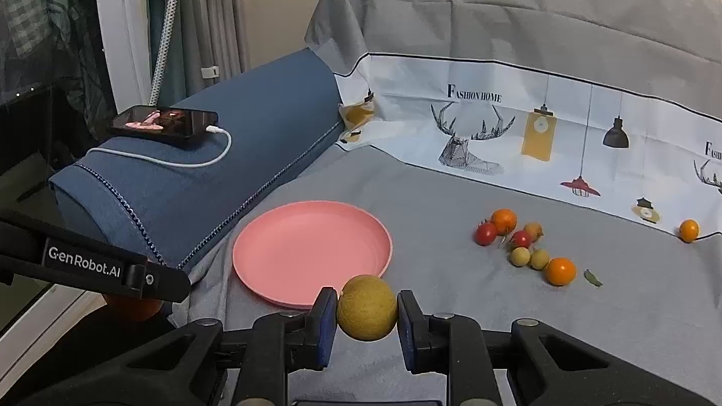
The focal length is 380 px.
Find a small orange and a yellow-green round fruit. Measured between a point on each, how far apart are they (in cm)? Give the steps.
Small orange: pixel (561, 271), depth ≈ 43.1 cm
Yellow-green round fruit: pixel (367, 305), depth ≈ 12.5 cm
Offset in the image plane ≈ 24.8 cm
Depth offset = 43.1 - 12.5 = 30.6 cm
Distance = sqrt(offset in the image plane^2 + depth offset^2) = sqrt(24.8^2 + 30.6^2) = 39.4 cm
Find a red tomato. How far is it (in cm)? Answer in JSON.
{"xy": [485, 234], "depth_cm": 50.9}
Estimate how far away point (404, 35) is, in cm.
74.7
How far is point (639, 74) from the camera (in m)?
0.601
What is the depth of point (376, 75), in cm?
79.0
